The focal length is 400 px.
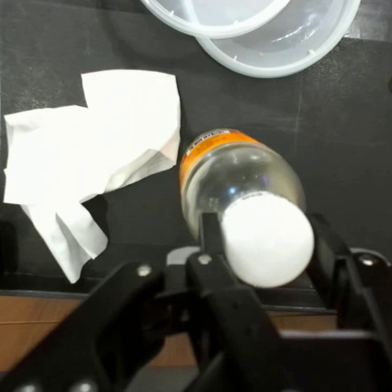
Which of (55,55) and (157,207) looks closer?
(55,55)

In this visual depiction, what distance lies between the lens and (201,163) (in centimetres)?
20.7

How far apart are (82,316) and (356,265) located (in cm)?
8.3

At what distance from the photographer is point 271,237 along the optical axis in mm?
146

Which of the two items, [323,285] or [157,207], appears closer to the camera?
[323,285]

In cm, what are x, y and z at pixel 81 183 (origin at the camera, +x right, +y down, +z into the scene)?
(-7.8, -0.9, 27.1)

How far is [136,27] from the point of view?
26.4 centimetres

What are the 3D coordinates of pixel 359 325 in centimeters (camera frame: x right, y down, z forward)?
(4.5, 3.5, 11.0)

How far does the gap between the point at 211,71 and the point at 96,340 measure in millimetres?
223

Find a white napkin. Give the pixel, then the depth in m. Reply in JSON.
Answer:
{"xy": [93, 142], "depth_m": 0.267}

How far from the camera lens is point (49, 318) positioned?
1.201ft

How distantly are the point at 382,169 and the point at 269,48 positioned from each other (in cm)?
12.4

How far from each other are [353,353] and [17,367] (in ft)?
0.238

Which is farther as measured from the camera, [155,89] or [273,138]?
[273,138]

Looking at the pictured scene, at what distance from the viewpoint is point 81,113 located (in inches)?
10.64

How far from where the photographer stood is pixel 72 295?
0.959 ft

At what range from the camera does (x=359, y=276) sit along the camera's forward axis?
0.120 meters

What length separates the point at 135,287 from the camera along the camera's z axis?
109 mm
